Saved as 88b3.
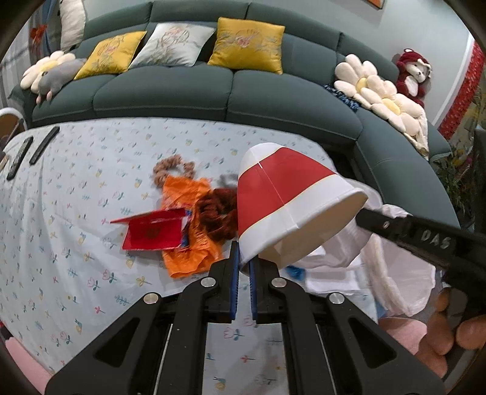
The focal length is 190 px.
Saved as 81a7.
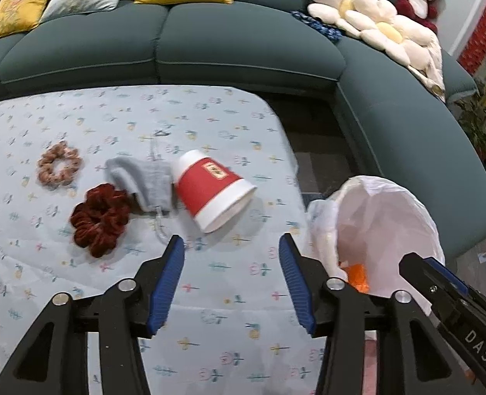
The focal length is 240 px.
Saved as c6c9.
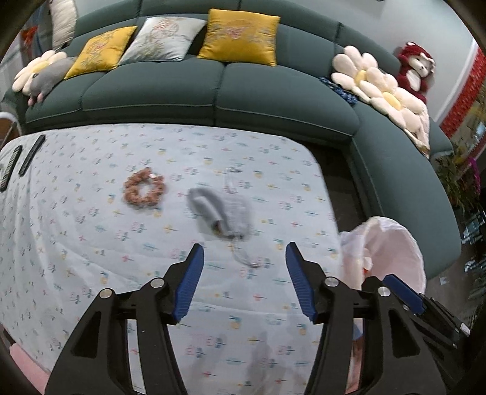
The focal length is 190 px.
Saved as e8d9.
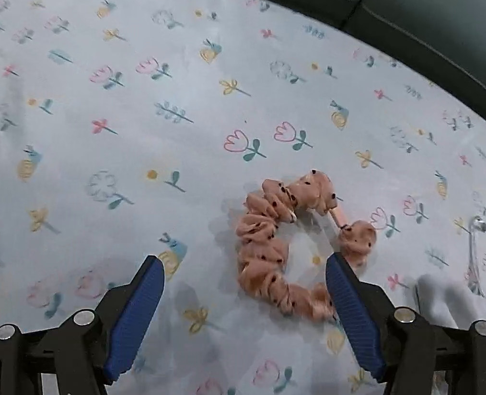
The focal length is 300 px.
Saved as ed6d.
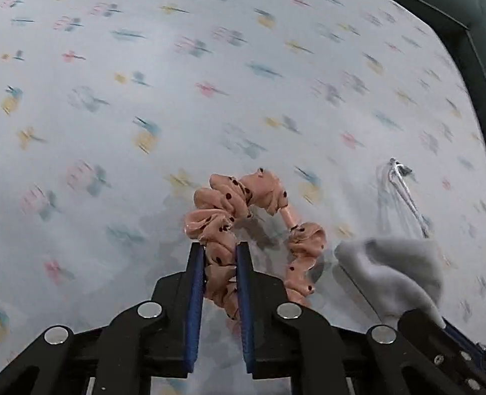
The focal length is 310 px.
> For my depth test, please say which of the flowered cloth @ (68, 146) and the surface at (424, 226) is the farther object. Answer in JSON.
{"value": "surface at (424, 226)"}
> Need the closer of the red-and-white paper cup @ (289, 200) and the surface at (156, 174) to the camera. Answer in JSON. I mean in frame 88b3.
{"value": "red-and-white paper cup @ (289, 200)"}
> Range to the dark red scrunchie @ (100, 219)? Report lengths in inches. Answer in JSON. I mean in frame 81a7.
{"value_in": 9.3}
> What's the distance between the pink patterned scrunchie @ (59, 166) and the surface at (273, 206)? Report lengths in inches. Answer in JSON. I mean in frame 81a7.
{"value_in": 12.3}
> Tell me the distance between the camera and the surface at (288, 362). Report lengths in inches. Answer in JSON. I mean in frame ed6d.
{"value_in": 2.6}
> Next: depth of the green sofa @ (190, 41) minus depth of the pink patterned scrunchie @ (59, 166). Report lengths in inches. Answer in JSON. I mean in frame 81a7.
{"value_in": 14.2}
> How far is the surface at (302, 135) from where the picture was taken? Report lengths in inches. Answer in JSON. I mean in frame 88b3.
{"value_in": 33.5}
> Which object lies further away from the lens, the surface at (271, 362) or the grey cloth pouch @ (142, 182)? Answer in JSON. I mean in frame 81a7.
{"value": "grey cloth pouch @ (142, 182)"}
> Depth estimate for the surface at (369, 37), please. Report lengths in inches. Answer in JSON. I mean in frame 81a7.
{"value_in": 33.9}
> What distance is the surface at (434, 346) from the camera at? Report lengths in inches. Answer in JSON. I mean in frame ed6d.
{"value_in": 4.6}
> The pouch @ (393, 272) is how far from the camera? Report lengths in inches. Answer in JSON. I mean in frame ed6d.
{"value_in": 5.7}
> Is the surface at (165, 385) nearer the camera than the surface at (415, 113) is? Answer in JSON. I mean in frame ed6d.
{"value": true}
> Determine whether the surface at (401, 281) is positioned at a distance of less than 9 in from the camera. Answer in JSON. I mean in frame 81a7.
{"value": false}
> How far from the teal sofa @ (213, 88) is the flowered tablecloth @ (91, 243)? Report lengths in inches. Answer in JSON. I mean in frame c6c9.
{"value_in": 27.7}
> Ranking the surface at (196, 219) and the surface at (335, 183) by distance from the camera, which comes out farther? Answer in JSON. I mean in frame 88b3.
{"value": "surface at (196, 219)"}
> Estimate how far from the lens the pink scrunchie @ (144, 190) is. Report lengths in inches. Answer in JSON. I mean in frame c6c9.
{"value_in": 11.3}
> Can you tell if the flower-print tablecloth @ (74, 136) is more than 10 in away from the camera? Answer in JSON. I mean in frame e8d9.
{"value": false}
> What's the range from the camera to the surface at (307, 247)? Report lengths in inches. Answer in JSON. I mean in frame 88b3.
{"value_in": 5.0}
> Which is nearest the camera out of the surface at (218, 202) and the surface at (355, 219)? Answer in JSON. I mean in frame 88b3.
{"value": "surface at (355, 219)"}
